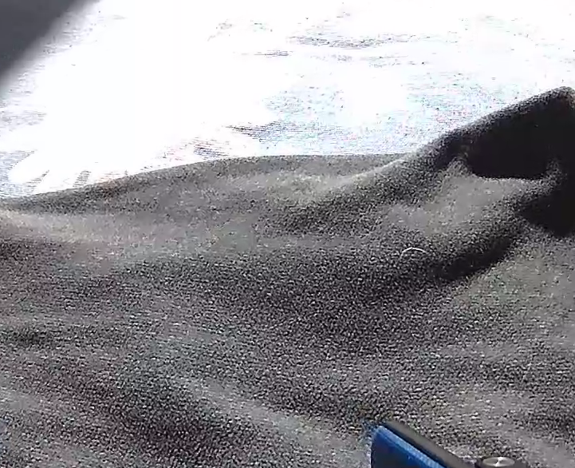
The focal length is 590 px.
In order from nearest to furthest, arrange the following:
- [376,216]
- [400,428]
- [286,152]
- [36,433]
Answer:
[400,428], [36,433], [376,216], [286,152]

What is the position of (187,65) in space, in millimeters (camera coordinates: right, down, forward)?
(-51, -91, 307)

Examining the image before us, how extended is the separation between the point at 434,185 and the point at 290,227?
0.053 m

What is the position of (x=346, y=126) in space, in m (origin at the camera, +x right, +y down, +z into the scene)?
(0.026, -0.047, 0.258)

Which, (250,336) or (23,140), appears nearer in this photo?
(250,336)

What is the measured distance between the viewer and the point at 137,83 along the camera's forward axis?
299 millimetres

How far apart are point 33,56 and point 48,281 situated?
21.1 cm

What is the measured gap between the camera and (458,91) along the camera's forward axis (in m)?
0.272

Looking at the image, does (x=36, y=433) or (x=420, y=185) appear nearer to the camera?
(x=36, y=433)

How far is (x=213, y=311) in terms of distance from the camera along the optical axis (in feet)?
0.583

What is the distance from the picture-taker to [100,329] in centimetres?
17.6

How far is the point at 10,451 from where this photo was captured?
147 millimetres

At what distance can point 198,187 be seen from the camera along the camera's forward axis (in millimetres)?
214

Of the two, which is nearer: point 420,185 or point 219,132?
point 420,185

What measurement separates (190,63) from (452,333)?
0.685 ft

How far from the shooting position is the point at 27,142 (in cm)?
27.1

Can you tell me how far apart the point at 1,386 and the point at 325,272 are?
0.107 meters

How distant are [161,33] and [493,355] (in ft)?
0.882

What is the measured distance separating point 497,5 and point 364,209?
0.222 metres

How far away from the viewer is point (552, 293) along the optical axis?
0.176 metres

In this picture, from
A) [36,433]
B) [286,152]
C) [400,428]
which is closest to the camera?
[400,428]

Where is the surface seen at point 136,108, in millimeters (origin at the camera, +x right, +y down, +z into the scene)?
(-72, -63, 282)

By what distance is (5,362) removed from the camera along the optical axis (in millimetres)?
170
